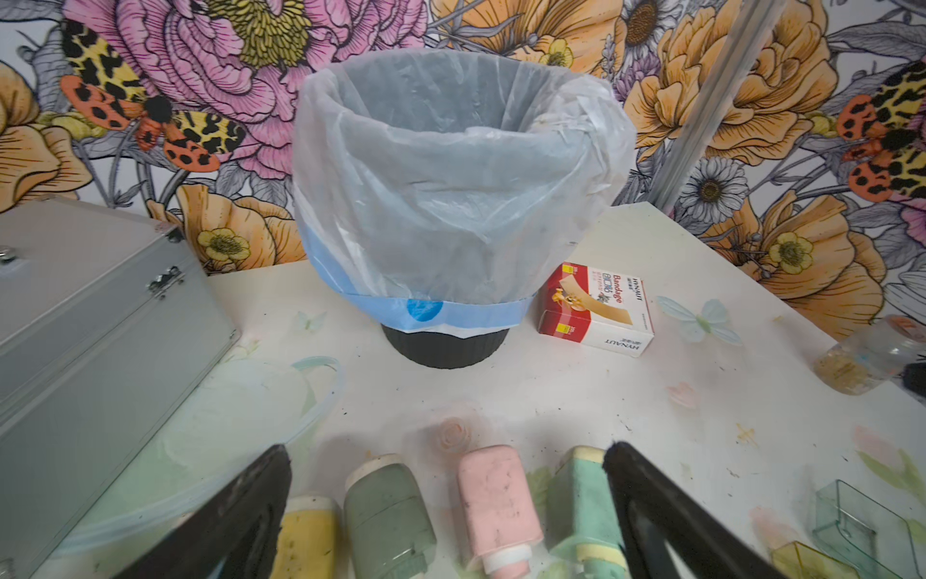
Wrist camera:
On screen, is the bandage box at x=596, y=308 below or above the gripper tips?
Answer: above
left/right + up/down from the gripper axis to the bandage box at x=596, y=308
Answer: right: 0.187 m, down: 0.134 m
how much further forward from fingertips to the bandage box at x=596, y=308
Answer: 0.300 m
